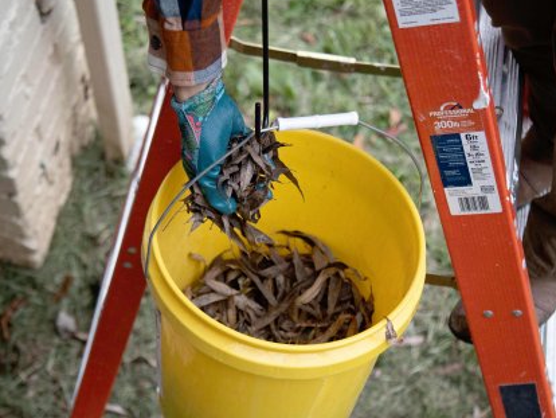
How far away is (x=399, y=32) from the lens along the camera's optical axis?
1.18m

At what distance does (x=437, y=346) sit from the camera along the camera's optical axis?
8.59 ft

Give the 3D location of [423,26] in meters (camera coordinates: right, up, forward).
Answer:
(0.18, 0.23, 1.17)

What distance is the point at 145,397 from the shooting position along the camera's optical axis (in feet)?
8.09

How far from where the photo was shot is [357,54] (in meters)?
3.21

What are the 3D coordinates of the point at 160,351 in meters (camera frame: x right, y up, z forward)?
(-0.21, -0.26, 1.63)

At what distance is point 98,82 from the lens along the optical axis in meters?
2.55

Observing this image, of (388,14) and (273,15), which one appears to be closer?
(388,14)

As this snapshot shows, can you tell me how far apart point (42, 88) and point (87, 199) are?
0.51 metres

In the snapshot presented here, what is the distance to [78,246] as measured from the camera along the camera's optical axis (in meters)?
2.70

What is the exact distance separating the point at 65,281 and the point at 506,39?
1433mm

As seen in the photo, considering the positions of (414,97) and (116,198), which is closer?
(414,97)

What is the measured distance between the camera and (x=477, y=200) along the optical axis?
1331mm

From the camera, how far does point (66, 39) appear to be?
248 centimetres

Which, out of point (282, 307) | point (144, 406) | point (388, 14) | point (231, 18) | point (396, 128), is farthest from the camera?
point (396, 128)

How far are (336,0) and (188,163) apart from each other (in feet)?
6.90

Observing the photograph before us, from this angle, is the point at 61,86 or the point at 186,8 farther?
the point at 61,86

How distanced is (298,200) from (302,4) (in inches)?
66.3

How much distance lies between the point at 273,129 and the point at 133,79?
179 centimetres

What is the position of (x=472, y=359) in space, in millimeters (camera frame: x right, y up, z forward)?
(547, -425, 2602)

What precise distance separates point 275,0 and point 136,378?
155 cm

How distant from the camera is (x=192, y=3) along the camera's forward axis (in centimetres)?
122

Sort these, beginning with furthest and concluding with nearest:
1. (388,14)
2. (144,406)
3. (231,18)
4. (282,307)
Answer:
(144,406)
(282,307)
(231,18)
(388,14)
